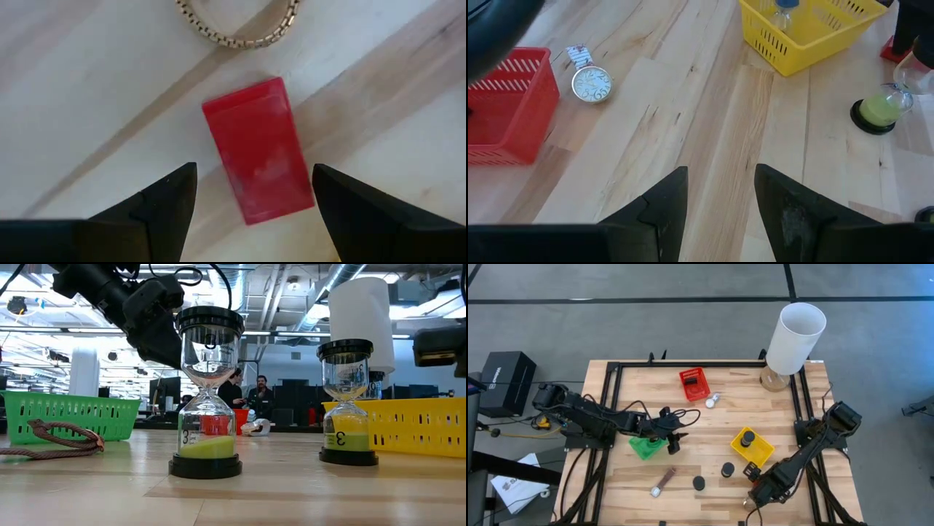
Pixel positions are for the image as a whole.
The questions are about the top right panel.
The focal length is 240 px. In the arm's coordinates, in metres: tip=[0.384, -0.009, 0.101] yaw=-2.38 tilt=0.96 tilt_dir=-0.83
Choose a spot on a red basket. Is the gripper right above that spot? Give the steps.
Red basket: at (508, 109)
Where the gripper would land: (711, 230)
Error right in the picture: about -0.221 m
Error up in the picture: about 0.121 m
Picture right, in the arm's axes = (cos(yaw), sin(yaw)) = (cos(-2.38), sin(-2.38)) = (-0.724, -0.690)
Picture up, in the arm's axes = (-sin(yaw), cos(yaw)) = (0.690, -0.724)
Move = error right * picture right + error up * picture up = -0.221 * (-0.724, -0.690) + 0.121 * (0.690, -0.724) = (0.243, 0.065) m
New position = tip + move = (0.384, -0.009) + (0.243, 0.065) = (0.627, 0.056) m
Length of the move = sqrt(0.243^2 + 0.065^2) = 0.252 m
Lined up (within 0.02 m)? 0.252 >= 0.02, so no
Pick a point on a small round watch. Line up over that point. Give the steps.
Small round watch: at (589, 83)
Where the gripper would land: (711, 230)
Error right in the picture: about -0.130 m
Error up in the picture: about 0.143 m
Picture right, in the arm's axes = (cos(yaw), sin(yaw)) = (cos(-2.38), sin(-2.38)) = (-0.724, -0.690)
Picture up, in the arm's axes = (-sin(yaw), cos(yaw)) = (0.690, -0.724)
Move = error right * picture right + error up * picture up = -0.130 * (-0.724, -0.690) + 0.143 * (0.690, -0.724) = (0.193, -0.014) m
New position = tip + move = (0.384, -0.009) + (0.193, -0.014) = (0.577, -0.023) m
Length of the move = sqrt(0.193^2 + (-0.014)^2) = 0.194 m
Already lined up (within 0.02 m)? 0.194 >= 0.02, so no
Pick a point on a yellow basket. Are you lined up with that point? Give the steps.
Yellow basket: at (810, 33)
Where the gripper would land: (711, 230)
Error right in the picture: about 0.154 m
Error up in the picture: about 0.275 m
Picture right, in the arm's axes = (cos(yaw), sin(yaw)) = (cos(-2.38), sin(-2.38)) = (-0.724, -0.690)
Picture up, in the arm's axes = (-sin(yaw), cos(yaw)) = (0.690, -0.724)
Move = error right * picture right + error up * picture up = 0.154 * (-0.724, -0.690) + 0.275 * (0.690, -0.724) = (0.078, -0.305) m
New position = tip + move = (0.384, -0.009) + (0.078, -0.305) = (0.462, -0.314) m
Length of the move = sqrt(0.078^2 + (-0.305)^2) = 0.315 m
Lined up (within 0.02 m)? 0.315 >= 0.02, so no
